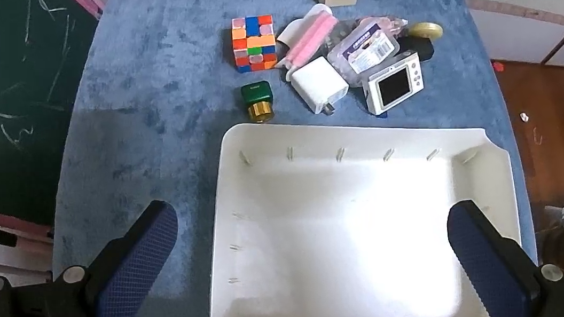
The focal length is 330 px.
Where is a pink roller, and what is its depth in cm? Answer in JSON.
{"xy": [324, 22], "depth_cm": 40.3}
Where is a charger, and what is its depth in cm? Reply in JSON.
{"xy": [318, 84], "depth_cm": 41.3}
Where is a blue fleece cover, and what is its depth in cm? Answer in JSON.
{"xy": [158, 103], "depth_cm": 41.9}
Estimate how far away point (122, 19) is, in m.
0.482
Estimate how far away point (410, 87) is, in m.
0.432
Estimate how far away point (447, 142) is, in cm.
36.1
